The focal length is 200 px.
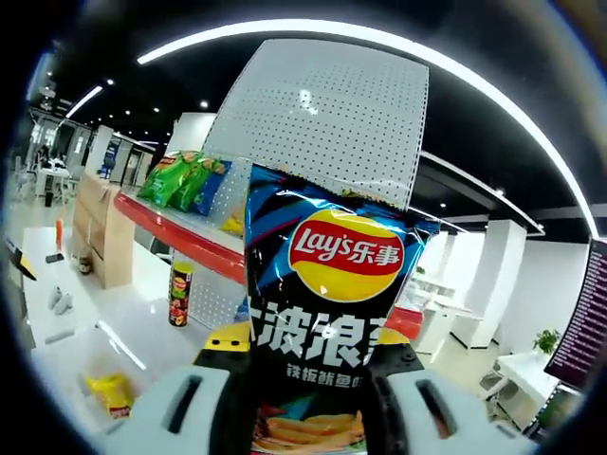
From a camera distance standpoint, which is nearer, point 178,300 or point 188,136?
point 178,300

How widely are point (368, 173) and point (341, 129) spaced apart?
0.524 feet

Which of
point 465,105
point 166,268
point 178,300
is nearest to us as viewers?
point 178,300

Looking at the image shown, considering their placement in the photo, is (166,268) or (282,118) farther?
(166,268)

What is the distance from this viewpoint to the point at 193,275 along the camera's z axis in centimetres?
58.7

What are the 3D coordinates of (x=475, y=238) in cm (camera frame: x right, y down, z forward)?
(370.4, 24.4, 345.9)

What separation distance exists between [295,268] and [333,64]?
2.524 feet

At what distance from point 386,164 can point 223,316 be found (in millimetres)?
692

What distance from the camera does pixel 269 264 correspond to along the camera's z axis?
0.09 metres

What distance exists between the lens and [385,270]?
8.0cm

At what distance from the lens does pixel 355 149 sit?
0.54 m

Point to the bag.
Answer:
[327,321]

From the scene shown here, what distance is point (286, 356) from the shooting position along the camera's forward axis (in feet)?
0.21

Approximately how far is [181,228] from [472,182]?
3396 mm

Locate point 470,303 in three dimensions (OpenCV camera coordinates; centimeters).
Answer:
(301.4, 145.7, 273.7)

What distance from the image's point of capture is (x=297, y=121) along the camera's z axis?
561 mm

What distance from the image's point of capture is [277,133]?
56.8 cm

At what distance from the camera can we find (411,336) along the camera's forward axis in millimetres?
224
